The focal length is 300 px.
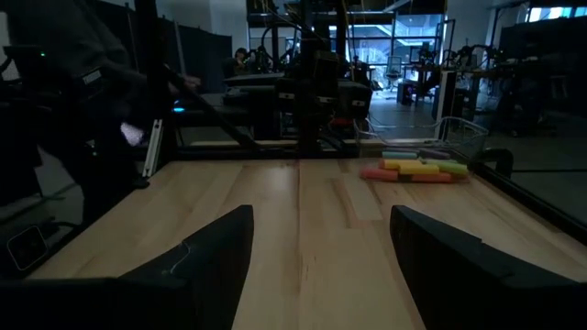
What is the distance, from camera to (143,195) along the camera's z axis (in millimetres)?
577

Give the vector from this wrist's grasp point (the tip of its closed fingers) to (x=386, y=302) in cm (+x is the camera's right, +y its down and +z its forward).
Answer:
(8.6, 12.6, 20.8)

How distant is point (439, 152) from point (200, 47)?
4.766 meters

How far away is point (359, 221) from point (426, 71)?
5032mm

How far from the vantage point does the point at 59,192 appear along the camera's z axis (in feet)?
1.891

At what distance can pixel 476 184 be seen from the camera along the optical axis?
1.956 feet

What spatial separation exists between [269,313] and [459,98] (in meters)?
5.066

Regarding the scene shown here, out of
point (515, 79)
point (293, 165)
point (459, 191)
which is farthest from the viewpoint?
point (515, 79)

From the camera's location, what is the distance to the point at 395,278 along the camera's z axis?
13.78 inches

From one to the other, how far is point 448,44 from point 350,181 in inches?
203.74

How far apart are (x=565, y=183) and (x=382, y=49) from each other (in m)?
3.232

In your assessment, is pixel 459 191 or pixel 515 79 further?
pixel 515 79

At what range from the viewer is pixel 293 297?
325 millimetres

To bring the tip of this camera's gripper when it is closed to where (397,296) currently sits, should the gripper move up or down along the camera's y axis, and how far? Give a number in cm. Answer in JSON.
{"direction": "down", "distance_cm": 12.3}

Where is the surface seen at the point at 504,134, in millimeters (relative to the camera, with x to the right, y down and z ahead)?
(2963, -459, 4210)

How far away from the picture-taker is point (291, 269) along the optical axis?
0.369 m

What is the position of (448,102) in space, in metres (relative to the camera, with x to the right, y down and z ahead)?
(1.968, -0.834, 3.855)

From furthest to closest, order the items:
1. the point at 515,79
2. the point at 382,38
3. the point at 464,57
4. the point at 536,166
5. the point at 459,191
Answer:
the point at 382,38, the point at 464,57, the point at 515,79, the point at 536,166, the point at 459,191

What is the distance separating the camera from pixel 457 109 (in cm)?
456.6

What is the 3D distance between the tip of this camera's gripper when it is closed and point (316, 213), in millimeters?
398

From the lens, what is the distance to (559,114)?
4053mm

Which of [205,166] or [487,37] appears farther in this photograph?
[487,37]

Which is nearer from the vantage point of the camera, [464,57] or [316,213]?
[316,213]

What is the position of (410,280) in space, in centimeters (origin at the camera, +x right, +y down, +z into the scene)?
(3.6, 3.5, 9.2)

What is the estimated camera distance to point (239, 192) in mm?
588

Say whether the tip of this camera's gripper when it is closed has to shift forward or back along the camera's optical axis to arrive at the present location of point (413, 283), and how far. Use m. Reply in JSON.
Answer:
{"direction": "back", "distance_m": 0.018}

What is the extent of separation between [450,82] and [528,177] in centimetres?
153.8
